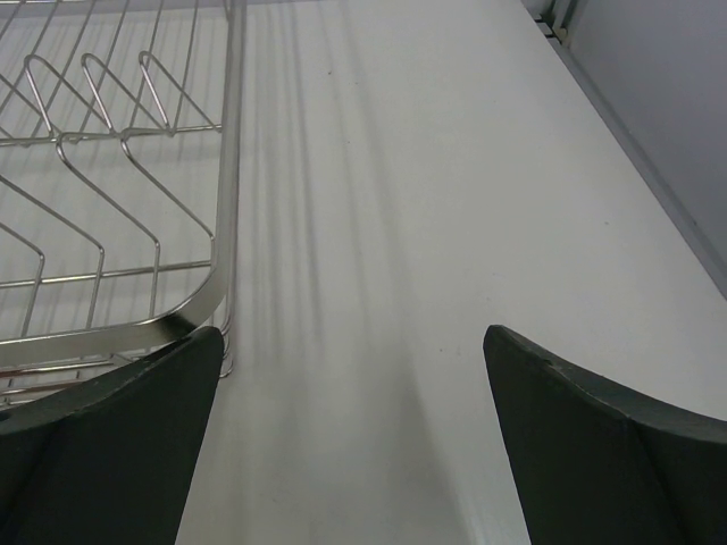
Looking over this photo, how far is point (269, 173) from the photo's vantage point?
30.7cm

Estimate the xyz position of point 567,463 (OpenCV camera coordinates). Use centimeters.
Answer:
(4.3, 3.9, 9.3)

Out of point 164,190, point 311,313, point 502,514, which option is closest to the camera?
point 502,514

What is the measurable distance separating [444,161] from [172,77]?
230 mm

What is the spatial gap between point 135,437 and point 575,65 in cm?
48.6

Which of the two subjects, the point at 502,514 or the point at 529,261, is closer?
the point at 502,514

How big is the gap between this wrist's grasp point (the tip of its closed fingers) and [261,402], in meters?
0.095

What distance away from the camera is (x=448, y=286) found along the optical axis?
261mm

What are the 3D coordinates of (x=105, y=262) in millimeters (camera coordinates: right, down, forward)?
(-154, -8, 264)

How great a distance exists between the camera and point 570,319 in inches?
9.86

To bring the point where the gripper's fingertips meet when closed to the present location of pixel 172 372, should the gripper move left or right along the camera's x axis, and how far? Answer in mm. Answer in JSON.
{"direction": "left", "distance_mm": 43}

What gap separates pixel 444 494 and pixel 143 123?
12.75 inches

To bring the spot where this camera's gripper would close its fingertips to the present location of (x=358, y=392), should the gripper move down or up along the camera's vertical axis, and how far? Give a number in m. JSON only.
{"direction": "down", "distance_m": 0.038}

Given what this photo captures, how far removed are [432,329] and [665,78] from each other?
297 millimetres

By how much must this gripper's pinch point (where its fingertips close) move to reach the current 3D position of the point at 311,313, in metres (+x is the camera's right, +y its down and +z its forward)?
(-0.025, 0.001, 0.099)

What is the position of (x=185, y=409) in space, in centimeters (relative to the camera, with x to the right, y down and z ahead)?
(-4.7, 3.5, 11.7)

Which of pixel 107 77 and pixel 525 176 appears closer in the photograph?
pixel 525 176

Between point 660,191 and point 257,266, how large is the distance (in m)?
0.298

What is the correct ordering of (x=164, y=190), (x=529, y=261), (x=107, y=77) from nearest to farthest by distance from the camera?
1. (x=529, y=261)
2. (x=164, y=190)
3. (x=107, y=77)

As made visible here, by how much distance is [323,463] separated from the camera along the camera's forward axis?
8.09 inches

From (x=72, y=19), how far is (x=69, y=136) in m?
0.175

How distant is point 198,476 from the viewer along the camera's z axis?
201 millimetres

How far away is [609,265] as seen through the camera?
0.272 meters

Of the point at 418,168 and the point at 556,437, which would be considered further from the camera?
the point at 418,168

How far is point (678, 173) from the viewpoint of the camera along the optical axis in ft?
1.118

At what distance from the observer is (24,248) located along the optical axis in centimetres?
26.8

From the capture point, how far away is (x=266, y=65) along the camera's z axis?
37.7cm
